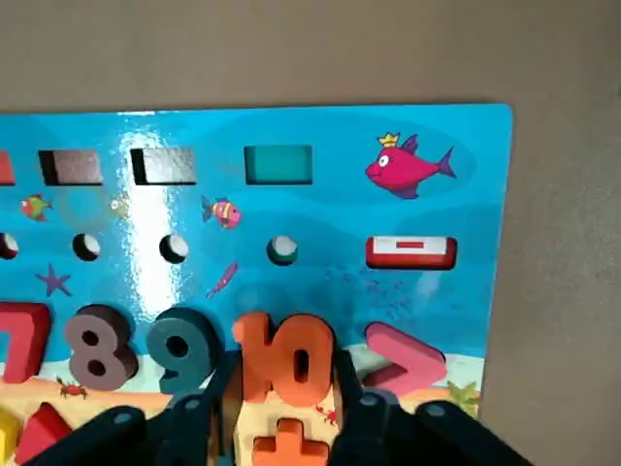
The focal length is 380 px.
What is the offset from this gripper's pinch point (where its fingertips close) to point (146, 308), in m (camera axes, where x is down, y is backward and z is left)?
(-0.023, -0.004, 0.062)

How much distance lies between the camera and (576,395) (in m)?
0.154

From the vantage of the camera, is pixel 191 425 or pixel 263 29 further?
pixel 263 29

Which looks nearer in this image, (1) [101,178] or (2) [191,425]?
(2) [191,425]

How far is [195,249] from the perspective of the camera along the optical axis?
0.490 feet

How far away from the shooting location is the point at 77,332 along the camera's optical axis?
6.28 inches

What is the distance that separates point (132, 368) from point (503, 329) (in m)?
0.158

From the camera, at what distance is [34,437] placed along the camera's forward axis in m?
0.183

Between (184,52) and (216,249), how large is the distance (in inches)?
2.86

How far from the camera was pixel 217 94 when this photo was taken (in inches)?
5.37

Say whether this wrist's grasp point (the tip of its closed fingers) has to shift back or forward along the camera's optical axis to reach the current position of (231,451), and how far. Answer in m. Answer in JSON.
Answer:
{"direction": "forward", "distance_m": 0.019}

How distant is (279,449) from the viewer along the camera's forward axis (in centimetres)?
16.6

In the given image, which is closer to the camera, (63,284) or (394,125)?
(394,125)

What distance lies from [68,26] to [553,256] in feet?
0.648

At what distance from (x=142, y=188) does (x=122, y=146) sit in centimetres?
1.7

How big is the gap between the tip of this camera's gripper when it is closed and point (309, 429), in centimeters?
3.6

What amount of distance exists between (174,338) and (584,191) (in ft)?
0.549

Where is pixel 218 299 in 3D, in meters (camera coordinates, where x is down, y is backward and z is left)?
(0.027, -0.154, 0.038)

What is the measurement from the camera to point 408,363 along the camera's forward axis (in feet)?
0.477

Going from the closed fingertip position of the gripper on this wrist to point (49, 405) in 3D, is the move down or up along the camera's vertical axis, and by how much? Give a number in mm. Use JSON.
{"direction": "down", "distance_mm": 29}

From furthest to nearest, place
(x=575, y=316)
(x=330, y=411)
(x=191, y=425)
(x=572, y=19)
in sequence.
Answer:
1. (x=330, y=411)
2. (x=575, y=316)
3. (x=572, y=19)
4. (x=191, y=425)

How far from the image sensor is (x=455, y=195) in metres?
0.133

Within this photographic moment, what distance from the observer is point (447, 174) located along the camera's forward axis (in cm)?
13.1

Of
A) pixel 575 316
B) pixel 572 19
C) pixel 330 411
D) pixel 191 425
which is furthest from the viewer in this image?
pixel 330 411

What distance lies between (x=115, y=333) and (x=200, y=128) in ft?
0.304

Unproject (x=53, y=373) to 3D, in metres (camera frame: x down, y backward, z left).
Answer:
(0.066, -0.178, 0.123)

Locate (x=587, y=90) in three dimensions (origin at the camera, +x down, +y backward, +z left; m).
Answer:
(-0.047, -0.123, -0.091)
